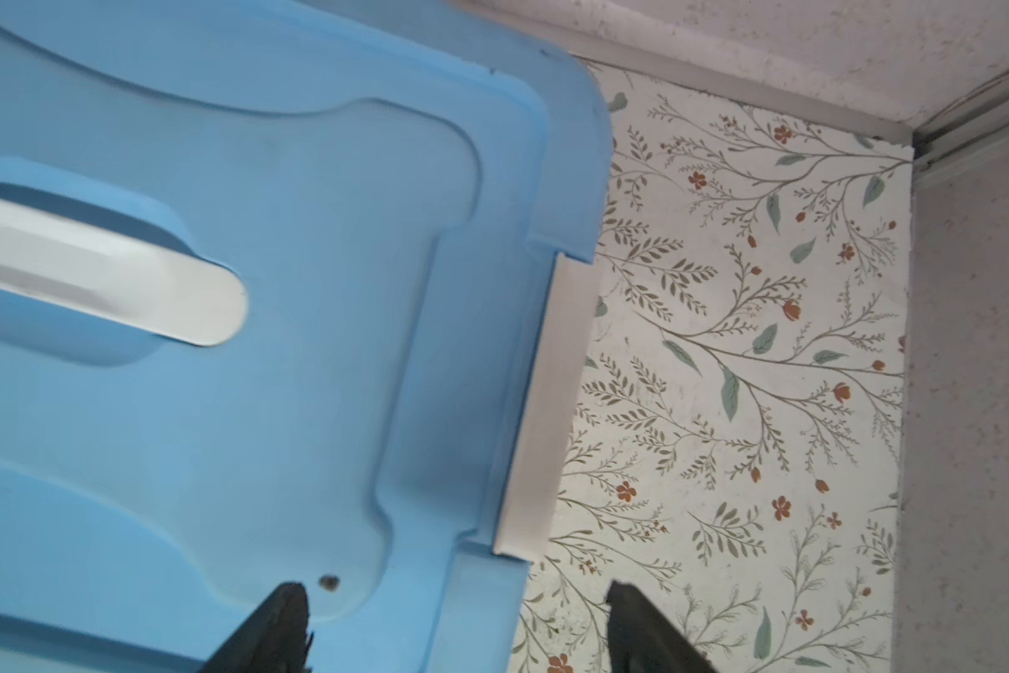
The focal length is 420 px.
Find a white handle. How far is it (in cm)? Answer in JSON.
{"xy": [203, 303], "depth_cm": 13.2}
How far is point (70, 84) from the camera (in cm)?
13.6
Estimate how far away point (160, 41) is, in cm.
14.1
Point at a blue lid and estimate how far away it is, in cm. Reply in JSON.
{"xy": [111, 476], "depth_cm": 12.5}
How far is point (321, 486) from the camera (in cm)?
13.2
